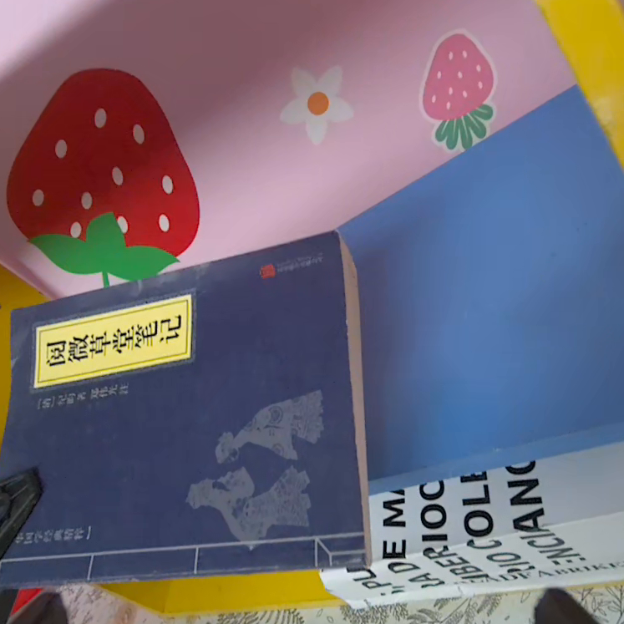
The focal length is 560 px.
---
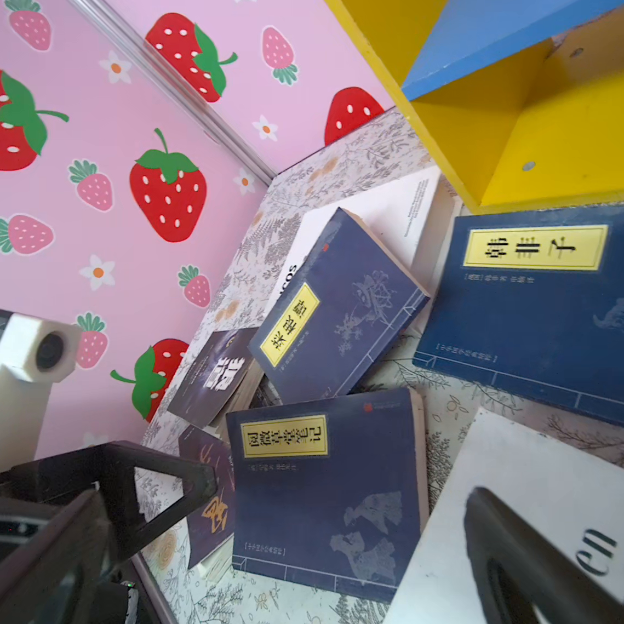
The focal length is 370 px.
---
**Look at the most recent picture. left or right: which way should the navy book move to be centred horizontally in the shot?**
left

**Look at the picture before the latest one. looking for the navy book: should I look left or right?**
left

